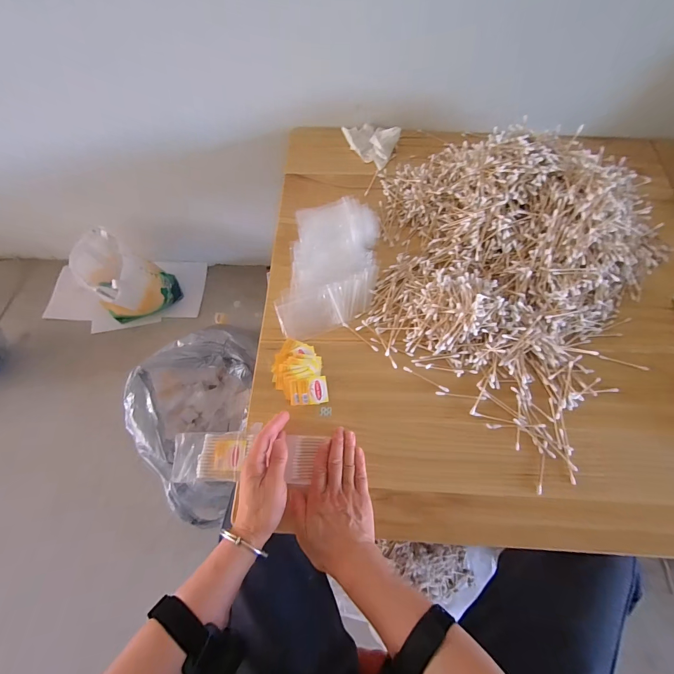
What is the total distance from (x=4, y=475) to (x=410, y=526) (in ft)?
6.822

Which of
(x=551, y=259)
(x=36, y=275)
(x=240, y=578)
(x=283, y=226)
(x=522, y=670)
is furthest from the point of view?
(x=36, y=275)

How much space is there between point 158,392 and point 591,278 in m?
1.193

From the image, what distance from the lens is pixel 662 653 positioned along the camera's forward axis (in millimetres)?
776

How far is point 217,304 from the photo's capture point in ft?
4.539

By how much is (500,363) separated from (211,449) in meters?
0.467

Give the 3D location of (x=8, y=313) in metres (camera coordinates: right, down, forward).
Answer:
(-2.117, -0.153, 2.046)

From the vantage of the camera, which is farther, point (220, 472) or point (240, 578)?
point (220, 472)

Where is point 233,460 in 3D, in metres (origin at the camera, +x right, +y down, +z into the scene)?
(-0.148, 0.178, 0.456)

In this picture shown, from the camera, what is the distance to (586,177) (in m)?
0.528

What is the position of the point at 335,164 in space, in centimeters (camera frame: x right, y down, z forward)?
(-0.4, -39.6, 73.1)

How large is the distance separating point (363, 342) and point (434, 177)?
373 millimetres

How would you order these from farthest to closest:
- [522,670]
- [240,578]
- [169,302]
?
1. [169,302]
2. [522,670]
3. [240,578]

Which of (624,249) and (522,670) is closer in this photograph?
(522,670)

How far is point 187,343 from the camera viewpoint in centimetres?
107.0

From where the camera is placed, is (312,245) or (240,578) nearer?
(240,578)

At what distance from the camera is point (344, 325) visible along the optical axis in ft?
1.788

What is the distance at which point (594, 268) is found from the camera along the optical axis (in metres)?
0.532

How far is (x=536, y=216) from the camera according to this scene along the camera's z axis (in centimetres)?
54.9

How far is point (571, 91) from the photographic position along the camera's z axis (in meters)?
0.843

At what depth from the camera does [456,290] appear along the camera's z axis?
52.1 centimetres

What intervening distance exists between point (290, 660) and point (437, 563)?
1.595ft

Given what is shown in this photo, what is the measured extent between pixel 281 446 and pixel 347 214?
42.9 centimetres
